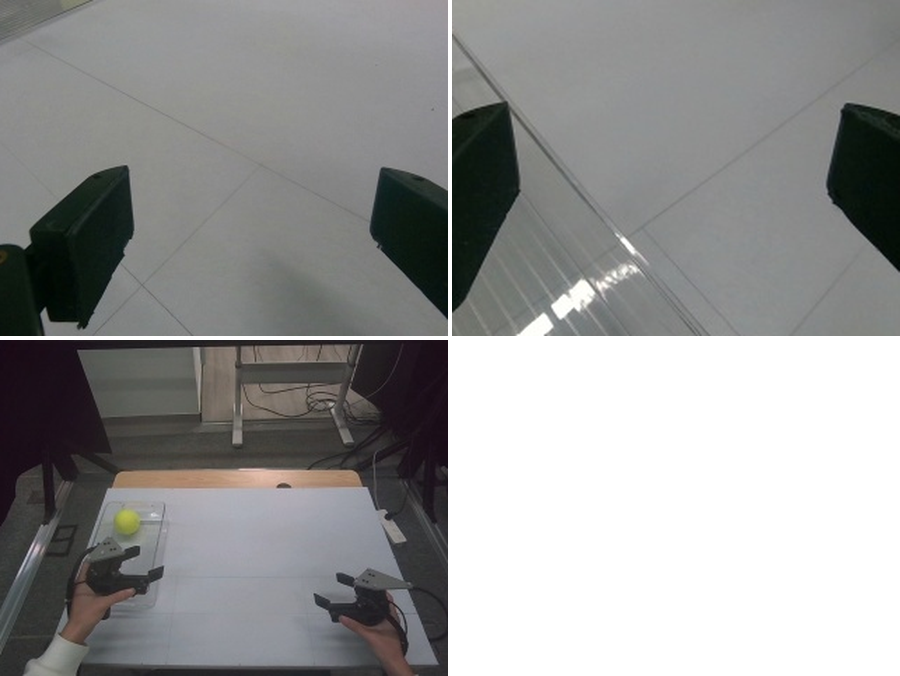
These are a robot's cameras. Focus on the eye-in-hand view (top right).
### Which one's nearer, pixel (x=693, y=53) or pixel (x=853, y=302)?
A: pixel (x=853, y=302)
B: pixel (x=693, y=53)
A

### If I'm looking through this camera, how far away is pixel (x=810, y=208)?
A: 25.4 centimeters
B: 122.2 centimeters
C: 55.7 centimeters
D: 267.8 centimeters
A

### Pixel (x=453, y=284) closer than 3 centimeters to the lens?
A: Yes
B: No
B

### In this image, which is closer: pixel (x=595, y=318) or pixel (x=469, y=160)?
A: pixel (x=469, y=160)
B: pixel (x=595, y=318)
A

